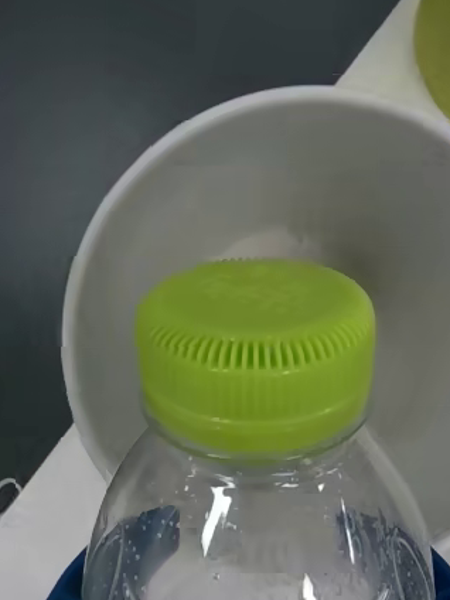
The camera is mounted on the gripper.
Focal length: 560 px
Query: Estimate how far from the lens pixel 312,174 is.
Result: 319 millimeters from the camera.
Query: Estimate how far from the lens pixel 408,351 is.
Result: 373 millimeters from the camera.
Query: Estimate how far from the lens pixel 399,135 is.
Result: 243 millimeters from the camera.
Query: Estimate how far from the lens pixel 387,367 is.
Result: 403 millimeters from the camera.
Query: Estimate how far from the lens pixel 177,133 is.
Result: 230 millimeters from the camera.
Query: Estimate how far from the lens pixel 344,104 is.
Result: 231 millimeters from the camera.
